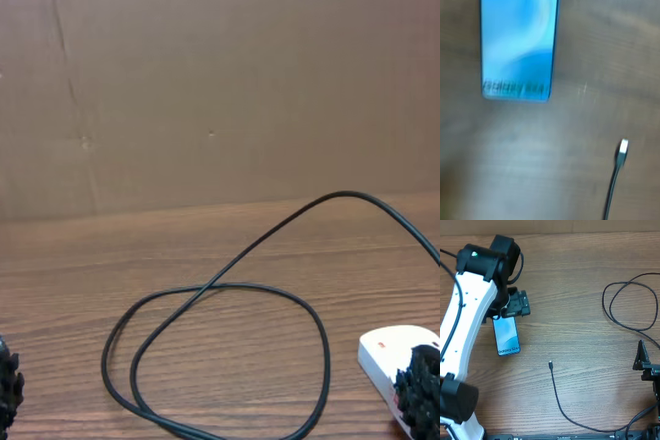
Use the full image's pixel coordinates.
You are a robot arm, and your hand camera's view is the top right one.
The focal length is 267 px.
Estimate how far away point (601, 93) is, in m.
0.289
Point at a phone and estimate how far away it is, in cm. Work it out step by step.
Pixel: (519, 21)
Edges: (480, 24), (556, 24)
Span in the image = 556 − 480 = 76 px
Actual span ≈ 7.4 cm
Distance = focal length × actual span / span in the image = 267 × 7.4 / 76 = 26.0 cm
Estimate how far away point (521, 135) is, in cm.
31.6
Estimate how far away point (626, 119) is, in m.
0.299
